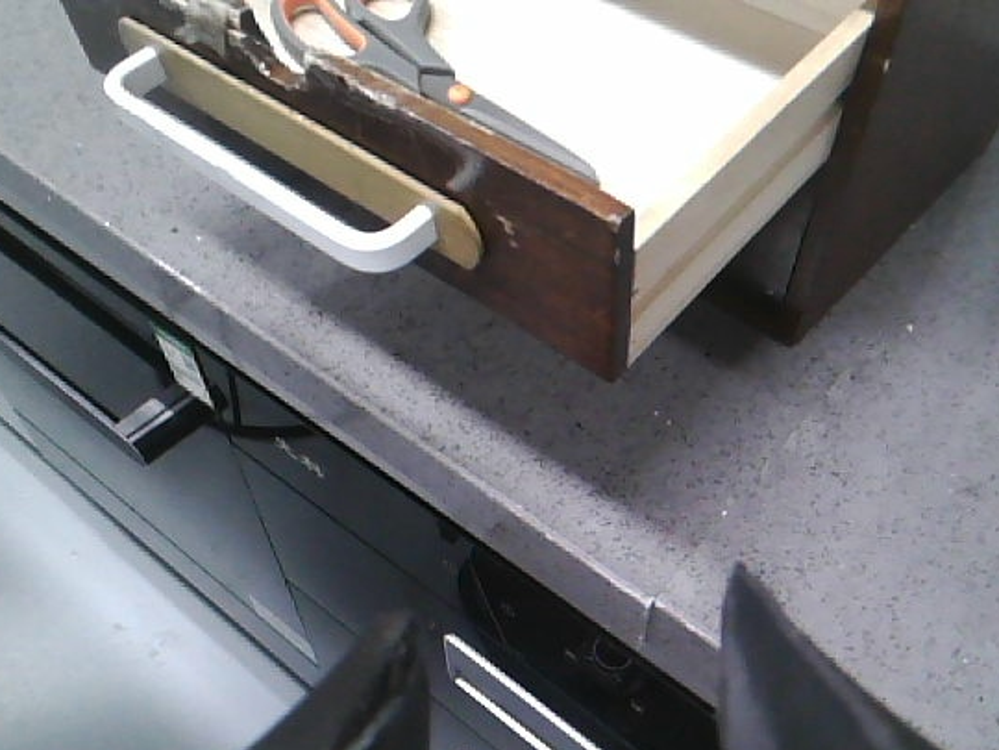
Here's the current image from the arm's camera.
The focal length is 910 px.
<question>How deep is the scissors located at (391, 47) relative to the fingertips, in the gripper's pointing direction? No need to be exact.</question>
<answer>14 inches</answer>
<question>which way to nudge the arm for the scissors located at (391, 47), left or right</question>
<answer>left</answer>
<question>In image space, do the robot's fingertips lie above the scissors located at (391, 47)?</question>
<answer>no</answer>
